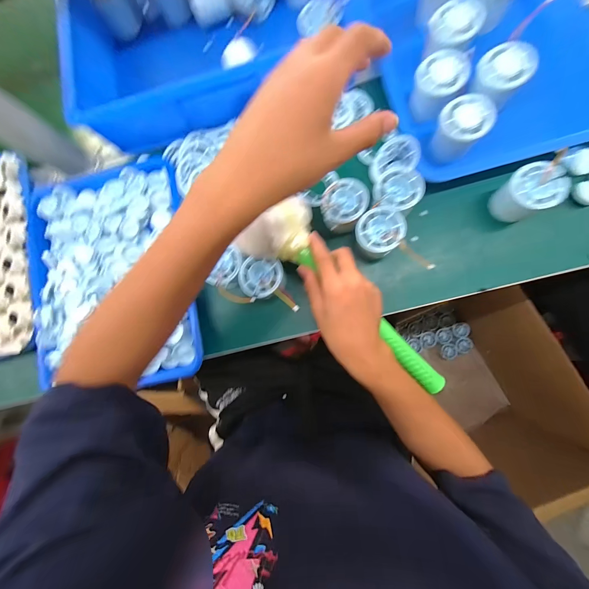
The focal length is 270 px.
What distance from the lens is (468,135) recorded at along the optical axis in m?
0.328

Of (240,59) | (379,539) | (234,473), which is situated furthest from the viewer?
(240,59)

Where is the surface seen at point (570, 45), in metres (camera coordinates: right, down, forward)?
(0.364, -0.328, 0.355)

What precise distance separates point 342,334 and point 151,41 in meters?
0.573

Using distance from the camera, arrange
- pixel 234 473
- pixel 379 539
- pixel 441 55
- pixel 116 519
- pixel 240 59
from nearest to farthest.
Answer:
1. pixel 116 519
2. pixel 379 539
3. pixel 234 473
4. pixel 441 55
5. pixel 240 59

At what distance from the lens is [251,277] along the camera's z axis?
35.3cm

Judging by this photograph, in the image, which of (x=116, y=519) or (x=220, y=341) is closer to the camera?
(x=116, y=519)

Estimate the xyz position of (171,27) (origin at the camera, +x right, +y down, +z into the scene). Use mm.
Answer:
(-207, -448, 453)

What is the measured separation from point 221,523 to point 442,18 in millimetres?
605

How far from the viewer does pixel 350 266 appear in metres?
0.317

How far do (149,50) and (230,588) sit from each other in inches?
27.05

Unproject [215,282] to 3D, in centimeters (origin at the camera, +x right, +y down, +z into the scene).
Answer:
(-10.5, -1.6, 35.8)

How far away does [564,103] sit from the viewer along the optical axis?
0.371 metres

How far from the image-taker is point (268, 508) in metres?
0.242

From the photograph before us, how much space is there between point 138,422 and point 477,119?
1.590 ft

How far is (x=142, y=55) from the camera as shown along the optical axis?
0.451 meters

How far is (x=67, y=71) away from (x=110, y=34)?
159 mm

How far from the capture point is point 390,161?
0.373 meters

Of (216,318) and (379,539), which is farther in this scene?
(216,318)

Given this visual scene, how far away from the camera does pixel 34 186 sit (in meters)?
0.443

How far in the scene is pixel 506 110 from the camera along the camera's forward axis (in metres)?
0.420

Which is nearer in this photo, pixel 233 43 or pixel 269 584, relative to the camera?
pixel 269 584

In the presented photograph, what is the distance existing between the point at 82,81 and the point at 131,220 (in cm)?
19.8
